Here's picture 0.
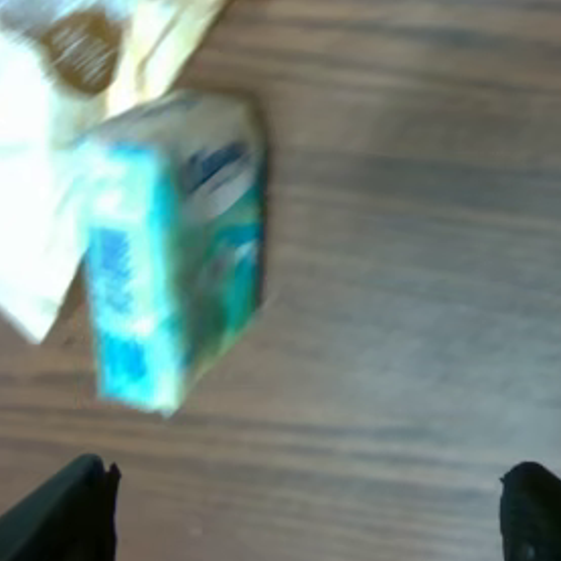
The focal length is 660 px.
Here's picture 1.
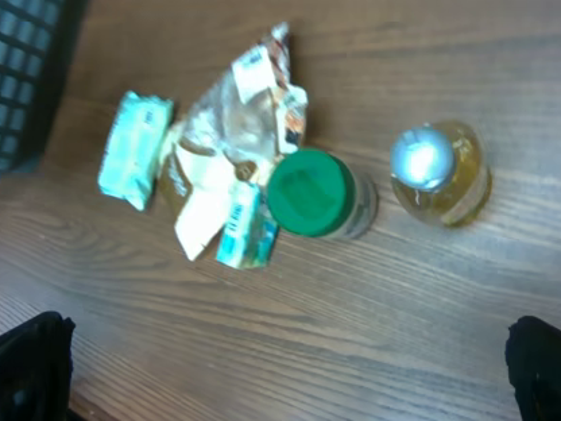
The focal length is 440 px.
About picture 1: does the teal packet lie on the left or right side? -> left
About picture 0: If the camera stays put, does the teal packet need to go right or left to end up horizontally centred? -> right
